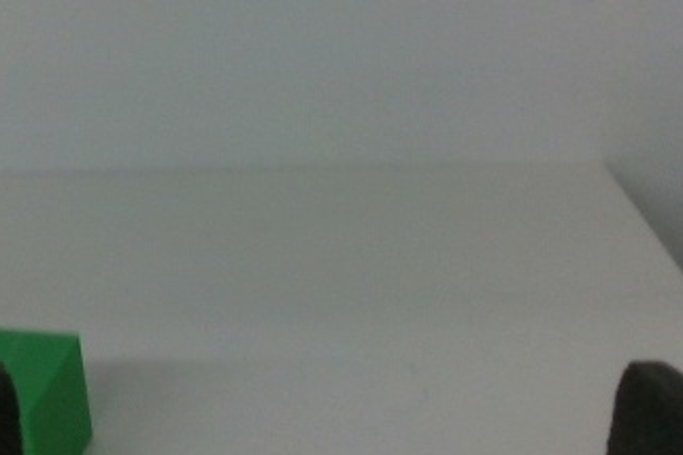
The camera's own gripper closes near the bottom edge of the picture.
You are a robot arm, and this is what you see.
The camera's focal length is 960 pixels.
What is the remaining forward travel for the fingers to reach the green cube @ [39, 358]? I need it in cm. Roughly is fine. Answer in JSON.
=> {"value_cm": 22}
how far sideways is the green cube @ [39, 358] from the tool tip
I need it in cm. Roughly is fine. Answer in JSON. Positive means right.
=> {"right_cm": -9}
